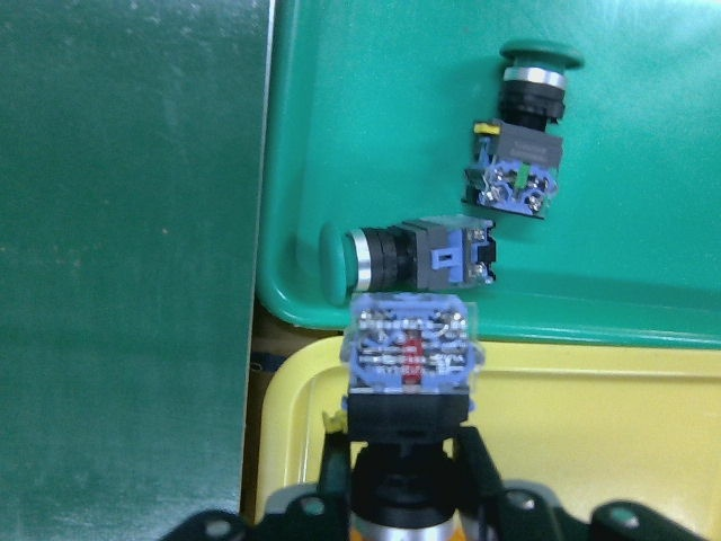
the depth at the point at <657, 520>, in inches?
4.1

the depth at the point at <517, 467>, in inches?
11.9

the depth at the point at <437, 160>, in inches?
10.3

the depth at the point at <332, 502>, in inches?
4.5

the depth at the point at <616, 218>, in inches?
11.2

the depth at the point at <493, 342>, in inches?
10.2

